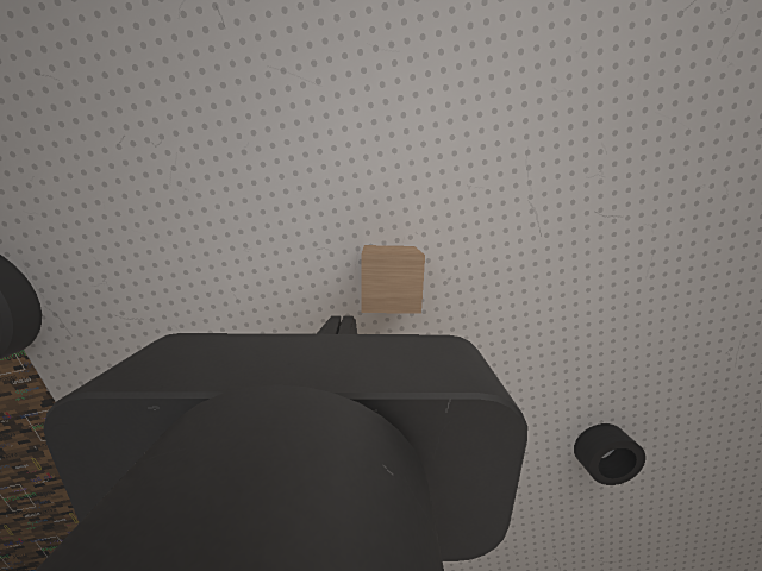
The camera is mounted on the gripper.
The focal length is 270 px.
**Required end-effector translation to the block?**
Right by 30 mm, up by 26 mm, forward by 5 mm

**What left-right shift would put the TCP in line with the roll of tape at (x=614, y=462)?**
Right by 233 mm

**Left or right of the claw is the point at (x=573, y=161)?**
Right

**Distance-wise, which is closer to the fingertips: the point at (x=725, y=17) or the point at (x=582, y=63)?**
The point at (x=582, y=63)

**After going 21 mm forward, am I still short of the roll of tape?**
Yes

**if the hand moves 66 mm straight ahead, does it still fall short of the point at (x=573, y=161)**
No

